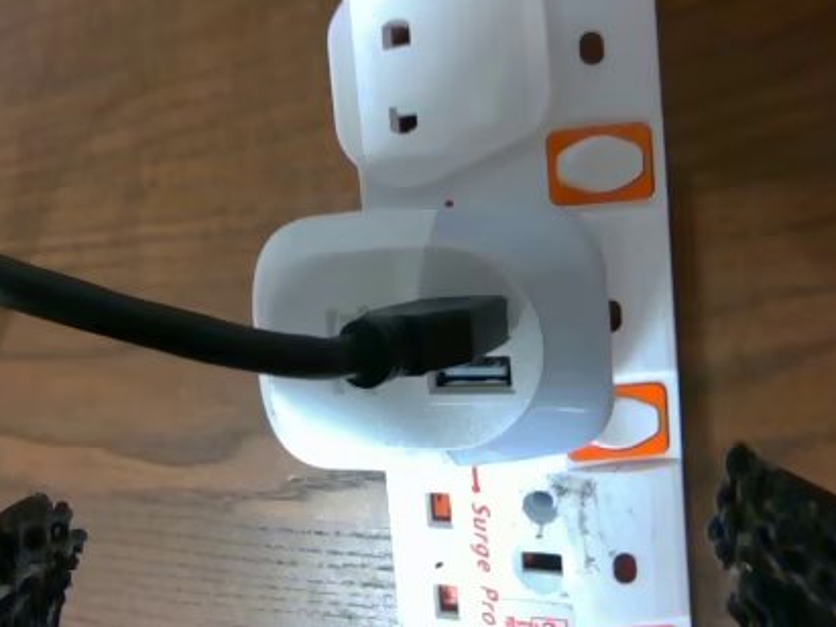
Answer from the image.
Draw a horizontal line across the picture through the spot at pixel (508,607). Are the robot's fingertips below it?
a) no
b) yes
a)
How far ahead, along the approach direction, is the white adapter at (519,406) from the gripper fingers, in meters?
0.020 meters
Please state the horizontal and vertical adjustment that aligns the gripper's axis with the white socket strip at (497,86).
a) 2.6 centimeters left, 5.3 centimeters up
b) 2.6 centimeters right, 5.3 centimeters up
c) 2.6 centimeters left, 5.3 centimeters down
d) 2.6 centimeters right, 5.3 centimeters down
b)
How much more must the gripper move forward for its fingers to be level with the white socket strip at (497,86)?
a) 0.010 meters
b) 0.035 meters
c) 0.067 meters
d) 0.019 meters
c)
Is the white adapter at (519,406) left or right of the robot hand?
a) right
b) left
a)
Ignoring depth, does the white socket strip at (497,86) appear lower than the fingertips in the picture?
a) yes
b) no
b)
